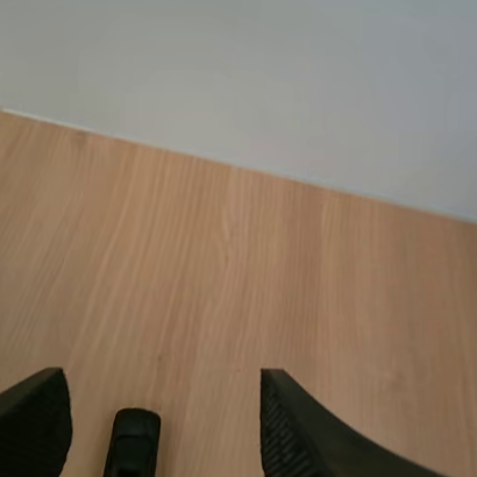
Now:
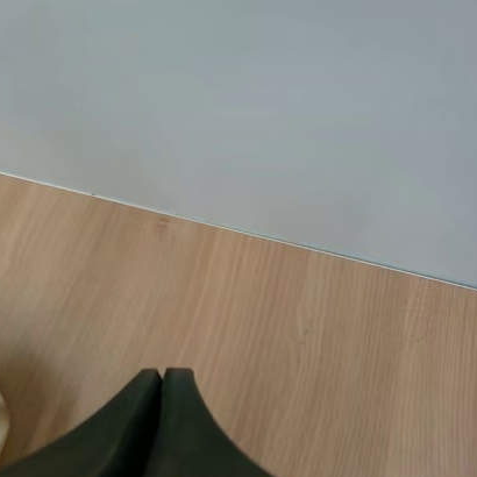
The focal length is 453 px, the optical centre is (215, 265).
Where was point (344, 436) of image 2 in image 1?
[276, 321]
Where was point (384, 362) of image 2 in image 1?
[306, 257]
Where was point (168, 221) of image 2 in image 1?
[86, 136]
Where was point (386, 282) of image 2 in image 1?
[302, 192]
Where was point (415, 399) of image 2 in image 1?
[337, 287]
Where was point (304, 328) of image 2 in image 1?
[230, 230]
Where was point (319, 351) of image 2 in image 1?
[246, 249]
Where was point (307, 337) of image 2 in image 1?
[234, 238]
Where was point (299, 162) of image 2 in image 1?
[226, 50]
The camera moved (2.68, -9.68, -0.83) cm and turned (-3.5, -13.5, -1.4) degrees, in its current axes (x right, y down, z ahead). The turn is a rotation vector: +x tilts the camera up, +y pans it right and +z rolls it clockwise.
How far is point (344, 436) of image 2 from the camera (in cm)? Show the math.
In image 1: (276, 321)
Lens distortion: small
With the camera's turn undone = (276, 321) rotated by (3.5, 13.5, 1.4) degrees = (389, 298)
Shift in y = 298 - 436 = -138 px
Pixels from centre = 298 - 265 = 33 px
Depth = (focal length * move down - pixels from centre * move ahead) / shift = (453 * (-9.68) - 33 * (-0.83)) / (-138) = (-4385.04 - (-27.39)) / (-138) = -4357.65 / (-138) = 31.6 cm
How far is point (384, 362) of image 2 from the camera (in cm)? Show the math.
In image 1: (306, 257)
Lens distortion: small
With the camera's turn undone = (306, 257) rotated by (3.5, 13.5, 1.4) degrees = (426, 231)
Shift in y = 231 - 362 = -131 px
Pixels from centre = 231 - 265 = -34 px
Depth = (focal length * move down - pixels from centre * move ahead) / shift = (453 * (-9.68) - (-34) * (-0.83)) / (-131) = (-4385.04 - 28.22) / (-131) = -4413.26 / (-131) = 33.7 cm
